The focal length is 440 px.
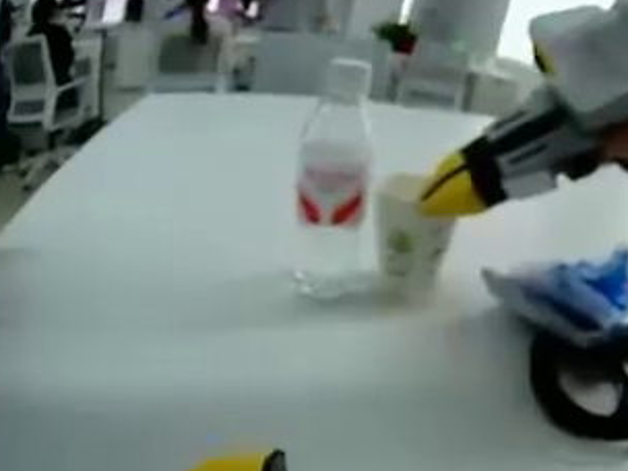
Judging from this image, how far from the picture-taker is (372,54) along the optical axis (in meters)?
1.42

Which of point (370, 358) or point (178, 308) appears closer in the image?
point (370, 358)

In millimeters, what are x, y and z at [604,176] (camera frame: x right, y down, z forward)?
(622, -142, 802)

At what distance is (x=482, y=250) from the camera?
439 millimetres

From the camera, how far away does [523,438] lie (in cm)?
22.2

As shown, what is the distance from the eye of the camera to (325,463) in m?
0.21

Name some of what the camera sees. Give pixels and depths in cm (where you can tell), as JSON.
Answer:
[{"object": "clear water bottle", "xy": [331, 199]}, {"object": "blue packet", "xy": [587, 292], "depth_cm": 26.3}, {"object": "white table", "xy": [149, 317], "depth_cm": 31.8}, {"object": "paper cup", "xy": [410, 238], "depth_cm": 32.9}, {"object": "black cable coil", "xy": [604, 381]}]

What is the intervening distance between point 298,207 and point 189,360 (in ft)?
0.43

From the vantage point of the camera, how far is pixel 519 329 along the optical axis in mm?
319

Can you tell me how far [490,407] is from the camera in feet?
0.81

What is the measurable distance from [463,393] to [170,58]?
2.58m

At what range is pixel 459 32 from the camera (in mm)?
4805

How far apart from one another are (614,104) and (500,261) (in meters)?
0.24

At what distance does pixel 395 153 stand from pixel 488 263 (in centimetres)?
35.7

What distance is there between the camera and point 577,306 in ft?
0.86

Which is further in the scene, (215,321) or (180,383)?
(215,321)

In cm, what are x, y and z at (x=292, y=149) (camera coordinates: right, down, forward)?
(-3.9, -13.5, 69.8)
